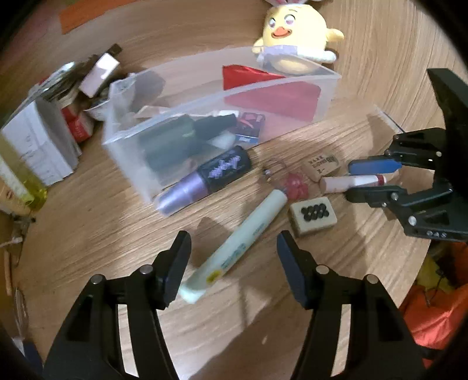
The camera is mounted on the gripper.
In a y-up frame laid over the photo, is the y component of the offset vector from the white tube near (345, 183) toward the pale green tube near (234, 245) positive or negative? negative
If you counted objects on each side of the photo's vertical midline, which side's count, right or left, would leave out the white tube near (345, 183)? left
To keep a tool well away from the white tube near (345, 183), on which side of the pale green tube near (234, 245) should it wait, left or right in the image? left
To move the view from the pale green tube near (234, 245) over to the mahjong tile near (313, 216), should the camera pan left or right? right
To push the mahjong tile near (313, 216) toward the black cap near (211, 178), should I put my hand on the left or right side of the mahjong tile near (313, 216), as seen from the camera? right
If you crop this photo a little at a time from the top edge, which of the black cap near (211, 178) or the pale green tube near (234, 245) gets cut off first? the black cap
